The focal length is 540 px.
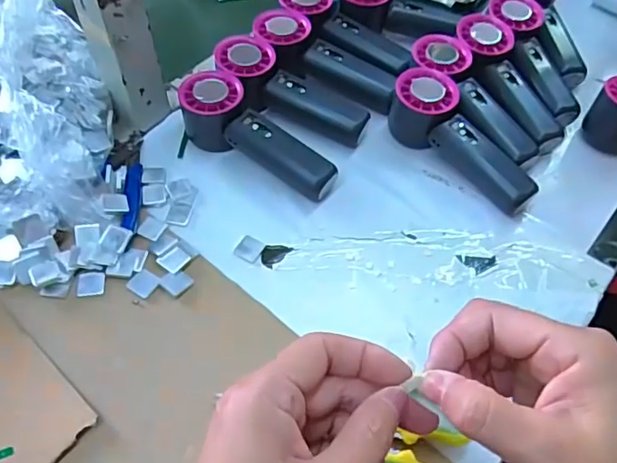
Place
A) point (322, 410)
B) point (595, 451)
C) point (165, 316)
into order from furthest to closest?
point (165, 316), point (322, 410), point (595, 451)

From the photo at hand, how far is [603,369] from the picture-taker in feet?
0.763

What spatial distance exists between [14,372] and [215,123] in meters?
0.253

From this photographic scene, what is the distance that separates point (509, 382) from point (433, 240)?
0.612ft

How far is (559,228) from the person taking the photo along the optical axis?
1.569 ft

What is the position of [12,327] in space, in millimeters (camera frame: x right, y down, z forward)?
(-217, 70, 398)

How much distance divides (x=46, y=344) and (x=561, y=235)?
424mm

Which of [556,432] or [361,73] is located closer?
[556,432]

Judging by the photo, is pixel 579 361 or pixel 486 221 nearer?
pixel 579 361

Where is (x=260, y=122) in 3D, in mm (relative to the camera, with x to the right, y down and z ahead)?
(-42, -96, 479)

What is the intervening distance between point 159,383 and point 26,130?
0.741ft

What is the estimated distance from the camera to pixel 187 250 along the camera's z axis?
441mm

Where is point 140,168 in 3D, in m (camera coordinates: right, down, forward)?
(-0.153, -0.057, 0.492)

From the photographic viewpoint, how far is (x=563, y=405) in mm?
234

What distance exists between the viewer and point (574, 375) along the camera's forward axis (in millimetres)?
234

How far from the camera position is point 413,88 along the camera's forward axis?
0.495 m

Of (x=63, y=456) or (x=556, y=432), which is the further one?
(x=63, y=456)

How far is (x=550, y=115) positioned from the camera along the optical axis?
1.708 feet

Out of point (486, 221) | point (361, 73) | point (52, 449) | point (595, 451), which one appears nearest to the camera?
point (595, 451)

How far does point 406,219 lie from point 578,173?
182mm

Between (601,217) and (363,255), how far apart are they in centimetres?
22.1

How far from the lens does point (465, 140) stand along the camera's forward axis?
1.584ft

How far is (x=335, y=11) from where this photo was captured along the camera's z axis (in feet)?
1.902
